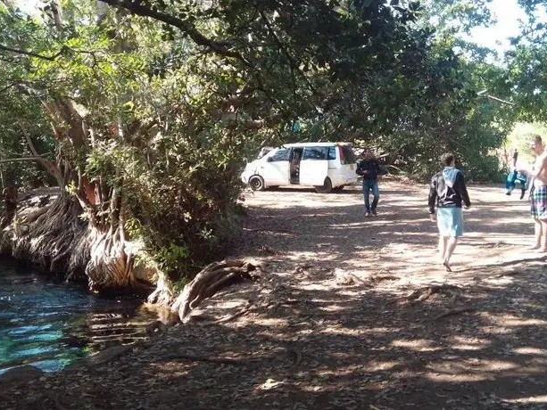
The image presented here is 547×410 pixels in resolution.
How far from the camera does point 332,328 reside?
23.4ft

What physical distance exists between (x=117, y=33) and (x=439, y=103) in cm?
787

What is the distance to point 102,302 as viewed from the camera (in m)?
12.8

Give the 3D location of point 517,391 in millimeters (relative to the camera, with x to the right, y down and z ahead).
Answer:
(1958, 1503, 5002)

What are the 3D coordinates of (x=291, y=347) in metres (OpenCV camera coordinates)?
(0.19, 1.52, 6.58)

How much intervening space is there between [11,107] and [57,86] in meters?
1.55

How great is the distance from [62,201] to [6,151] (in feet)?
11.9

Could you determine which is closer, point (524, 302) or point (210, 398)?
point (210, 398)

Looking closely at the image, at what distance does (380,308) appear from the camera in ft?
25.4

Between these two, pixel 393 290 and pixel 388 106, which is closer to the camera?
pixel 388 106

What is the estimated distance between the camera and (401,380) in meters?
5.39

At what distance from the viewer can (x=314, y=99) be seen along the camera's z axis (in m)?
6.70

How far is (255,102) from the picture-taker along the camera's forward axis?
652 centimetres

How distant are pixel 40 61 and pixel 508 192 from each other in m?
17.1

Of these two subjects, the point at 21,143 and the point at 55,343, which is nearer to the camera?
the point at 55,343

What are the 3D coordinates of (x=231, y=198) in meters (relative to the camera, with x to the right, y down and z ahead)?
(-0.88, -0.14, 12.91)

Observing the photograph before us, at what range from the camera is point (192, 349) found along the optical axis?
6764 millimetres

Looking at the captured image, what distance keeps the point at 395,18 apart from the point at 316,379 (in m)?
3.27

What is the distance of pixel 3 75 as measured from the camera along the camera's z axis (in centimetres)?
1117

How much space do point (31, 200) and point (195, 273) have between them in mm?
8164

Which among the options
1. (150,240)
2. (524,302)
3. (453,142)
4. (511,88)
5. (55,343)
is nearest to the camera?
(524,302)

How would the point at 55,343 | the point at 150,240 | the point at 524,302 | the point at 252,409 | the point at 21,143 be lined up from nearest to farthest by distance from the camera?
the point at 252,409, the point at 524,302, the point at 55,343, the point at 150,240, the point at 21,143

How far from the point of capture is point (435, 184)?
8.88 meters
